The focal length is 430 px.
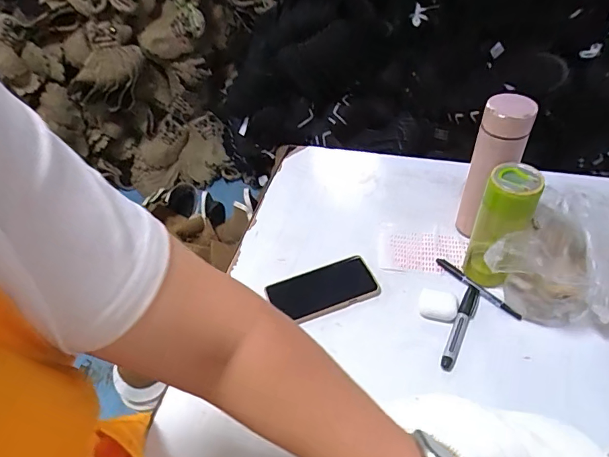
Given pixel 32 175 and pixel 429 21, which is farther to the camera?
pixel 429 21

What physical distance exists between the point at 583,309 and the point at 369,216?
1.150 feet

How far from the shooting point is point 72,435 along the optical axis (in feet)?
0.79

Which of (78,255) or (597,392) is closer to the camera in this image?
(78,255)

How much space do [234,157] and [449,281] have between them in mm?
1552

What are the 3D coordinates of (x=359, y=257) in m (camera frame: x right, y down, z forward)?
(0.089, 0.046, 0.702)

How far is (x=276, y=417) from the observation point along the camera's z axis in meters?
0.30

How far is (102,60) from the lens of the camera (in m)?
1.97

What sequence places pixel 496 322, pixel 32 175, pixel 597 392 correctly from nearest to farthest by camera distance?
pixel 32 175
pixel 597 392
pixel 496 322

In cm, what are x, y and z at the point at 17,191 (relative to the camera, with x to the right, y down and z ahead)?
(-12.9, -1.6, 19.6)

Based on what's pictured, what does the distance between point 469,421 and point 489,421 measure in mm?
19

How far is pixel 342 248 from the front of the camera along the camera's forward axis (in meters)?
0.72

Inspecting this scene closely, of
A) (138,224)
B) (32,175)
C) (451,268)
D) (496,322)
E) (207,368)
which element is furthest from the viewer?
(451,268)

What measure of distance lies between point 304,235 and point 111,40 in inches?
65.92

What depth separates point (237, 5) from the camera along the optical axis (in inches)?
80.21

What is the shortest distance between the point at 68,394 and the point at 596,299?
59.3cm

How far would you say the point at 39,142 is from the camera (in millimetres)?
214

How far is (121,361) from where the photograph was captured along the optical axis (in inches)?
10.93

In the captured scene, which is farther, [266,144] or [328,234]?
[266,144]

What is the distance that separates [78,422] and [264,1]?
2.10 m

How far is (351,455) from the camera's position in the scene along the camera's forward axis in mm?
304

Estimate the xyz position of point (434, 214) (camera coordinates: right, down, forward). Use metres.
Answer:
(0.233, -0.025, 0.775)

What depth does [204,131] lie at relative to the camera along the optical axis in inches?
86.18
